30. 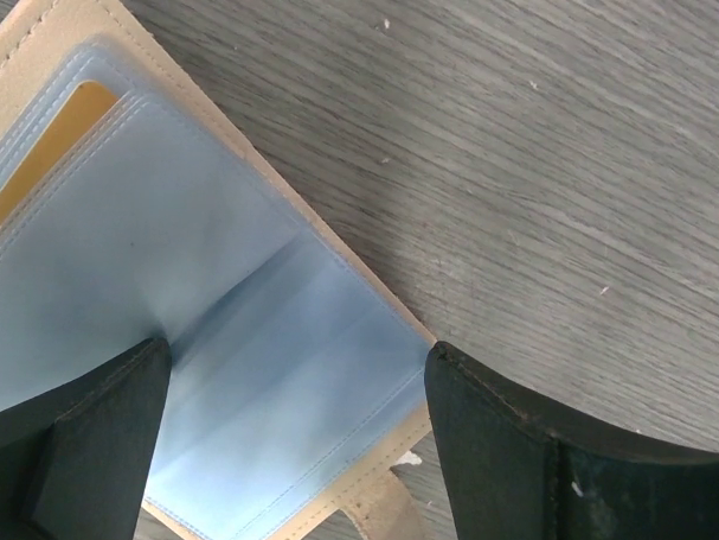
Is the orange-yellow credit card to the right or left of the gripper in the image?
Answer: left
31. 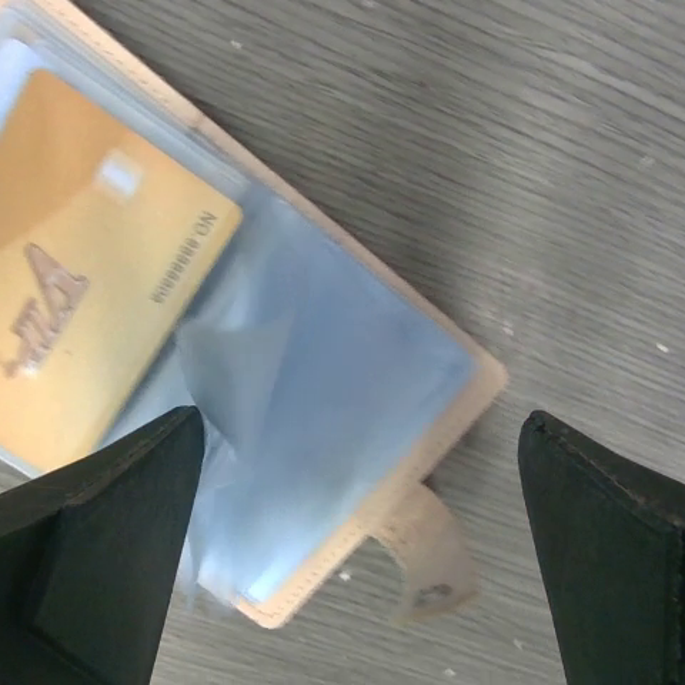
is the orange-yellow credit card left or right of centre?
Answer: left
